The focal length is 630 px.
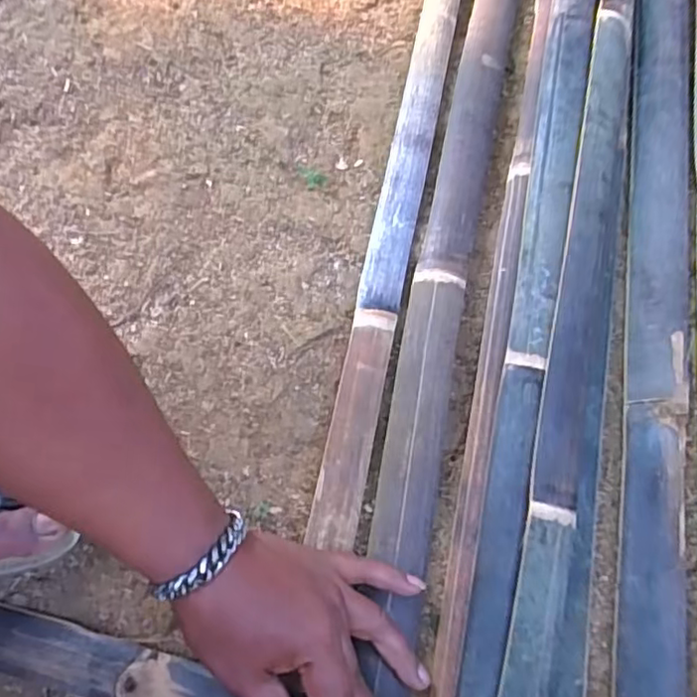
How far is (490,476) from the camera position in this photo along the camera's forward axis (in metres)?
0.425

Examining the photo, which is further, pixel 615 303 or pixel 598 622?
pixel 615 303

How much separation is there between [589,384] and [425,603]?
0.190 m

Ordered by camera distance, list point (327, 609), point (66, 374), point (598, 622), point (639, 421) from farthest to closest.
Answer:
point (639, 421) > point (598, 622) > point (327, 609) > point (66, 374)

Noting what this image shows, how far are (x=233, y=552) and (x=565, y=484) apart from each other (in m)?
0.216

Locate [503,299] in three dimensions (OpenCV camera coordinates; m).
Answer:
(0.120, -0.037, 0.494)

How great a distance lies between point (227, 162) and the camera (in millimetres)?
571

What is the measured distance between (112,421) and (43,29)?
1.825 feet

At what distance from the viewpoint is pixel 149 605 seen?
41.5cm

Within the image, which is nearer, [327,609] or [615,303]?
[327,609]

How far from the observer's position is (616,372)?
48.5 cm

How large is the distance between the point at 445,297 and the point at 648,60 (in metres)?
0.306

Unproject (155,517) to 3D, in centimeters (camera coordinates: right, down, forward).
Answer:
(-9.7, 8.5, 31.1)

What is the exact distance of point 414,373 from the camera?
468 millimetres

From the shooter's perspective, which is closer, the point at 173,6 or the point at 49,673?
the point at 49,673

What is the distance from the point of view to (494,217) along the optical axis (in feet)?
1.806

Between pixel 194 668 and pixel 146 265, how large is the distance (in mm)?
312

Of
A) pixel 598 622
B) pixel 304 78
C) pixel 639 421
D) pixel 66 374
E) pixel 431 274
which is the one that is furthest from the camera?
pixel 304 78

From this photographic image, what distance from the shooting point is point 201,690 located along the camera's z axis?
37.8cm

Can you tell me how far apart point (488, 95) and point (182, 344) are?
1.153 feet

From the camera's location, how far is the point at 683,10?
2.042 ft

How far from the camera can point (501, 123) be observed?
1.928 ft

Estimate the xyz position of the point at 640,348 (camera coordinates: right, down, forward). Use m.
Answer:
(0.219, 0.001, 0.478)
